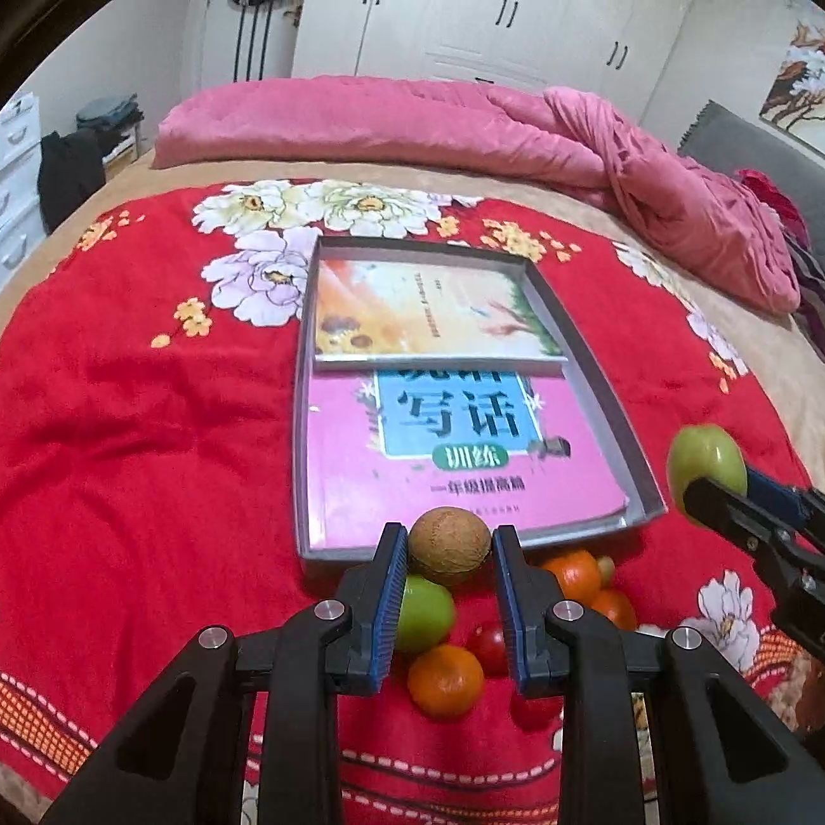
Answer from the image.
- which is deeper the red bedspread at (124,514) or the small brown round fruit at (448,539)
- the red bedspread
- How wide does the small brown round fruit at (448,539) measure, in centimetres?
- 2.4 centimeters
